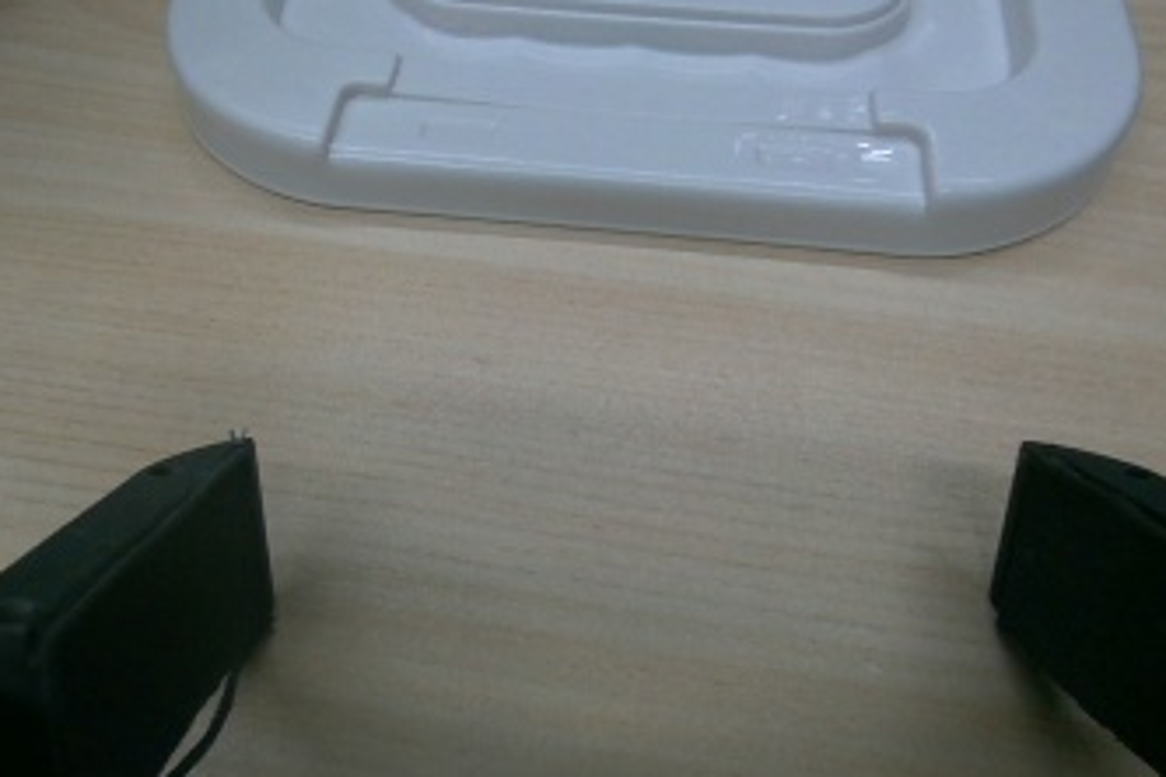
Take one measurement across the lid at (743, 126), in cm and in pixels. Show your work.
True span ≈ 15.3 cm
Edge pixels: (194, 126), (1129, 126)
Span in the image = 1129 − 194 = 935 px
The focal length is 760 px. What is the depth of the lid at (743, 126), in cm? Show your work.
Distance = focal length × true span ÷ span in the image = 760 × 15.3 ÷ 935 = 12.4 cm
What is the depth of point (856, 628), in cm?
9.6
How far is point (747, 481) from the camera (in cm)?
10.6
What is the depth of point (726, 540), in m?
0.102
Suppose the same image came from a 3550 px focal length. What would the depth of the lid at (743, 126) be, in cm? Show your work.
Distance = focal length × true span ÷ span in the image = 3550 × 15.3 ÷ 935 = 58.1 cm
